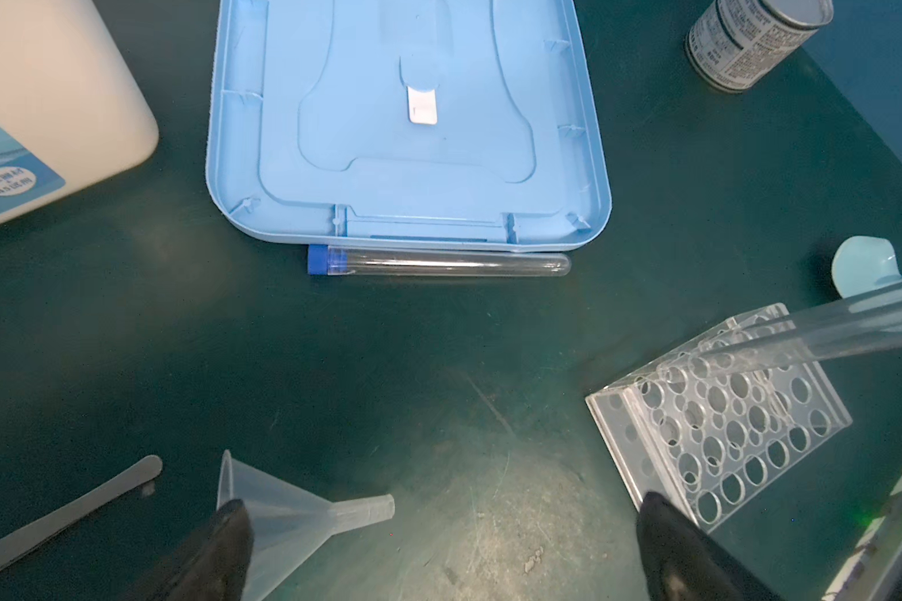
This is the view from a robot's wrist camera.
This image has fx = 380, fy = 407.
If the funnel at pixel 293,518 and the can at pixel 772,7 swapped places, which one would move rightward in the picture, the can at pixel 772,7 or the funnel at pixel 293,518? the funnel
To increase the gap between the can at pixel 772,7 and the blue lid at pixel 404,120 by moving only the can at pixel 772,7, do I sweep it left or right in the image? right
If both were identical tools, which would look larger to this wrist camera, the can at pixel 772,7 or the funnel at pixel 293,518? the funnel
